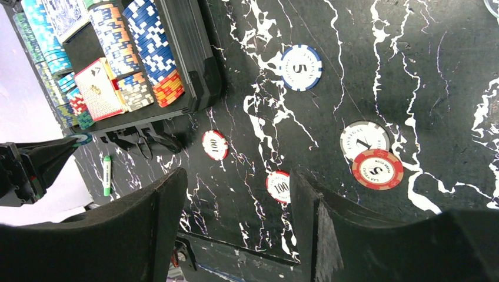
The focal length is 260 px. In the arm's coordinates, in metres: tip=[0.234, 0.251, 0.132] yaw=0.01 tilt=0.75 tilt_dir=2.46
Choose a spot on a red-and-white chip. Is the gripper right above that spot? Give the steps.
Red-and-white chip: pixel (215, 145)
Spot straight below the gripper: (314, 120)
Offset right in the picture ~ -0.122 m
Offset up in the picture ~ -0.055 m
Picture right, in the arm's axes = (cos(yaw), sin(yaw)) = (cos(0.01), sin(0.01)) = (1.000, 0.010)
Picture up, in the arm's axes = (-sin(yaw), cos(yaw)) = (-0.010, 1.000)
Move = offset right * picture right + offset up * picture up = -0.122 * (1.000, 0.010) + (-0.055) * (-0.010, 1.000) = (-0.121, -0.056) m
Goal = tip + move = (0.234, 0.251) + (-0.121, -0.056) = (0.113, 0.195) m
Length of the move = sqrt((-0.121)**2 + (-0.056)**2) = 0.133 m
Lined up (within 0.02 m)? 0.133 >= 0.02, so no
